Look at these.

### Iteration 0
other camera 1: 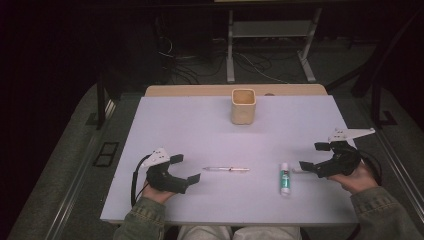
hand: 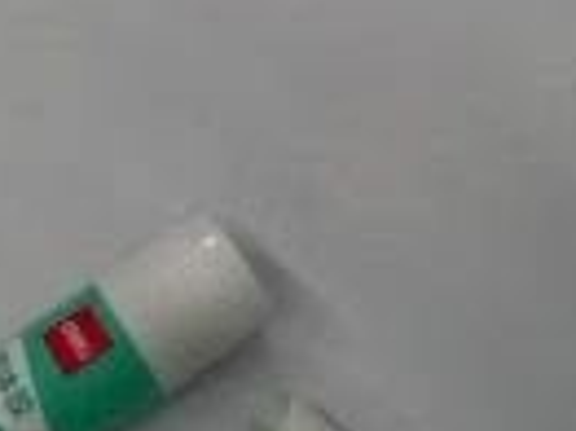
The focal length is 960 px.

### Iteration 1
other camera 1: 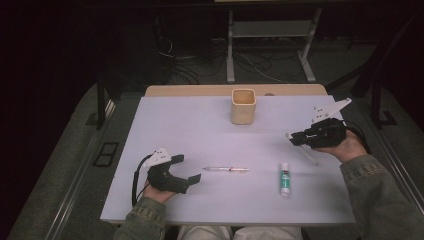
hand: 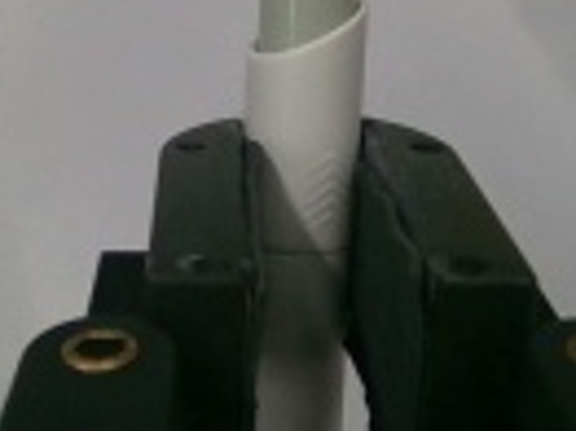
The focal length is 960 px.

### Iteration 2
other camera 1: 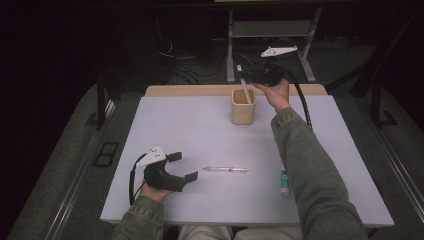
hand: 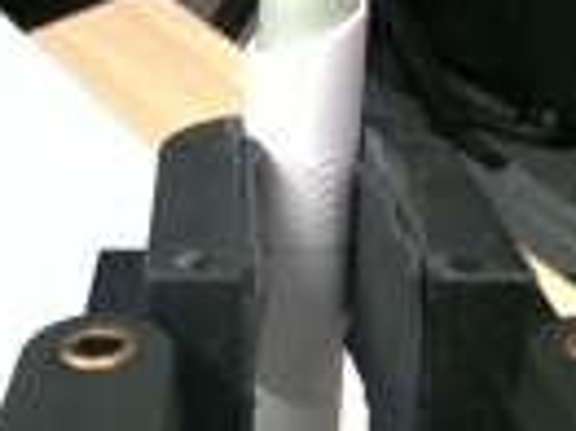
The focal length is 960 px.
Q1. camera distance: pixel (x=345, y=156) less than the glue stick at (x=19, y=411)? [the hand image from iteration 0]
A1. no

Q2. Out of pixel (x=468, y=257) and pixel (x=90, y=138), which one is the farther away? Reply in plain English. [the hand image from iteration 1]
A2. Pixel (x=90, y=138) is more distant.

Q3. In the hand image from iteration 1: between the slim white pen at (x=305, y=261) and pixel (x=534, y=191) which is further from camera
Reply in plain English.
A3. Pixel (x=534, y=191) is further.

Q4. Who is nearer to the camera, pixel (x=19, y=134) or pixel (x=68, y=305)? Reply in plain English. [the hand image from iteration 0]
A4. Pixel (x=68, y=305).

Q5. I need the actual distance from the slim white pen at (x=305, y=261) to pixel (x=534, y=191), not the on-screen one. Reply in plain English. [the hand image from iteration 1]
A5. Roughly 161 mm in a straight line.

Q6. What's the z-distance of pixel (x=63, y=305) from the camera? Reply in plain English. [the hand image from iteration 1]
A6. 221 mm.

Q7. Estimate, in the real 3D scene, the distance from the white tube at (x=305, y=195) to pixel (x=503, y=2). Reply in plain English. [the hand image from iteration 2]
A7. Estimated: 1339 mm.

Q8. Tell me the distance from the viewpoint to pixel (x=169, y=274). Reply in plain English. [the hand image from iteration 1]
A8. Depth: 71 mm.

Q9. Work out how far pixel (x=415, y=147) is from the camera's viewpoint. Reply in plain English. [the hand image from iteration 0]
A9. Approximately 214 mm.

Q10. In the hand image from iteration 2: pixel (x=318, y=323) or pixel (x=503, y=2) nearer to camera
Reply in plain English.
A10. Closer: pixel (x=318, y=323)

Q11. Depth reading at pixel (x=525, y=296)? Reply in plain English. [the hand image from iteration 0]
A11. The camera is 196 mm from pixel (x=525, y=296).

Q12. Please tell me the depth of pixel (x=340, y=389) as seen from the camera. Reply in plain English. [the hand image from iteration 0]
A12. 190 mm from the camera.

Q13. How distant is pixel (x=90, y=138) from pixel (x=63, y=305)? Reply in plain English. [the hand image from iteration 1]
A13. ~44 mm

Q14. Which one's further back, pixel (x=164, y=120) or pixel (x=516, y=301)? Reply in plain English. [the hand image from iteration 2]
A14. Pixel (x=164, y=120) is further away.

